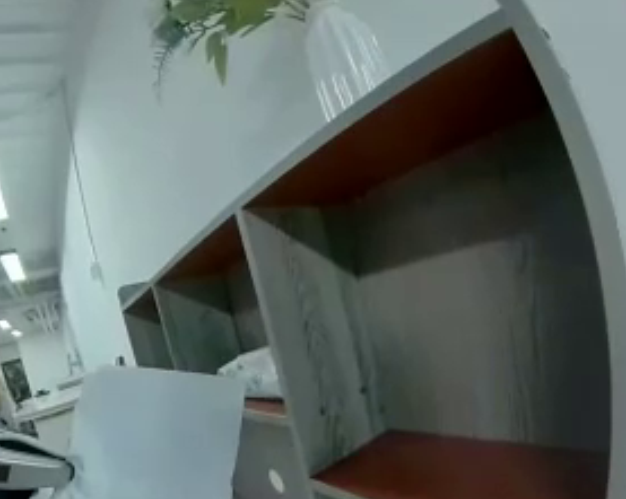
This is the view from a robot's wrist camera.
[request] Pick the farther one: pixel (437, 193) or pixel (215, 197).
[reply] Pixel (215, 197), by depth.
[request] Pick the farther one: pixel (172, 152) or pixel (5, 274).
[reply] Pixel (5, 274), by depth.
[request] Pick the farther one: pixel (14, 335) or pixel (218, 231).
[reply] Pixel (14, 335), by depth.
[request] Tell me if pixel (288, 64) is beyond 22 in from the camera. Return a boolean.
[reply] False
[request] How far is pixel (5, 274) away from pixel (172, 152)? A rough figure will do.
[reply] It comes to 146 in.
